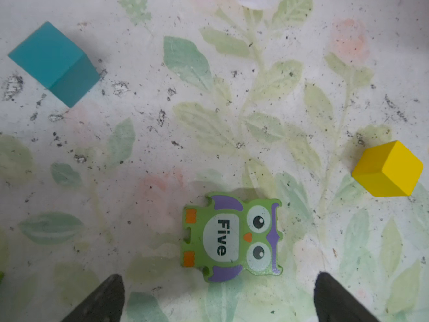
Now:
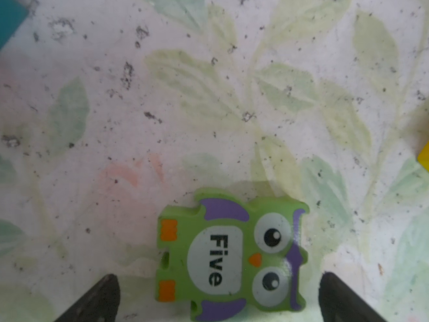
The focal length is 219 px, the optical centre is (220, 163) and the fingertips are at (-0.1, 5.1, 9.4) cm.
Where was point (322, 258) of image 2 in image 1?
[293, 244]
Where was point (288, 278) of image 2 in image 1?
[270, 251]
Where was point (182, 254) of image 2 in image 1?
[200, 232]
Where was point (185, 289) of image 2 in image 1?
[201, 258]
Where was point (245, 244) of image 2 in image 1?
[241, 226]
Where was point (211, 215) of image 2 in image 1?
[218, 206]
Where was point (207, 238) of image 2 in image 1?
[216, 222]
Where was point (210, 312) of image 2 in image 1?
[218, 275]
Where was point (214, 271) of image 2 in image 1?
[220, 245]
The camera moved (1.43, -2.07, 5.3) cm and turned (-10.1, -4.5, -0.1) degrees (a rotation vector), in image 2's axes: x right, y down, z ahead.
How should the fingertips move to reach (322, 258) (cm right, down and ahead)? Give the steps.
Match in image 1: (293, 244)
Lens distortion: small
Corrected for the turn = (293, 244) rotated by (10.1, 4.5, 0.1) degrees = (309, 204)
Shift in y = 204 - 258 = -54 px
Pixels from centre = 204 - 163 = 41 px
Depth = (focal length · move down - pixels from centre · move ahead) / shift = (219 · (-2.07) - 41 · 5.3) / (-54) = (-453.33 - 217.3) / (-54) = -670.63 / (-54) = 12.4 cm
Right of the camera ≈ 5.8 cm
Down from the camera ≈ 5.1 cm
From the fingertips = (right, down, depth) - fingertips = (5.8, 5.1, 12.4) - (-0.1, 5.1, 9.4) = (5.9, 0.0, 3.0) cm
Would closing now pinch that exact spot? no
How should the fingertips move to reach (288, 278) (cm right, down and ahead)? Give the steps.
Match in image 1: (270, 251)
Lens distortion: small
Corrected for the turn = (270, 251) rotated by (10.1, 4.5, 0.1) degrees = (285, 210)
Shift in y = 210 - 278 = -68 px
Pixels from centre = 210 - 163 = 47 px
Depth = (focal length · move down - pixels from centre · move ahead) / shift = (219 · (-2.07) - 47 · 5.3) / (-68) = (-453.33 - 249.1) / (-68) = -702.43 / (-68) = 10.3 cm
Right of the camera ≈ 3.2 cm
Down from the camera ≈ 5.1 cm
From the fingertips = (right, down, depth) - fingertips = (3.2, 5.1, 10.3) - (-0.1, 5.1, 9.4) = (3.3, 0.0, 0.9) cm
Would closing now pinch that exact spot? maybe
